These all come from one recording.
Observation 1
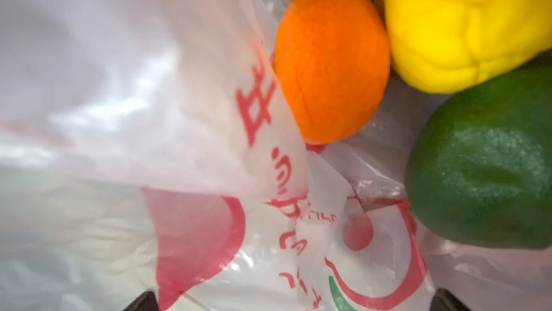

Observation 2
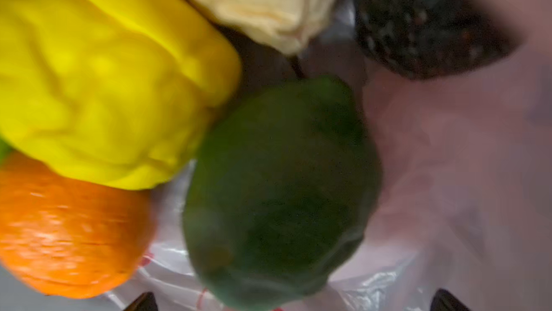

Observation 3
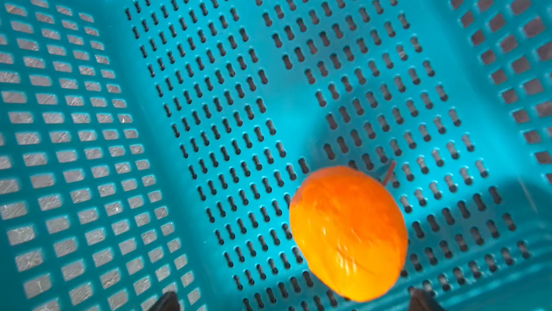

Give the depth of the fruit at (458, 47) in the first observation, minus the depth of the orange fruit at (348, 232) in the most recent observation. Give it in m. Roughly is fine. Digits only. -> -0.03
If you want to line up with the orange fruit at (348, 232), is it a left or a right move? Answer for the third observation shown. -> right
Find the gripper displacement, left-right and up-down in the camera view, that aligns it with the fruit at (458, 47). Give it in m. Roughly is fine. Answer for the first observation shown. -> 0.05 to the right; 0.07 up
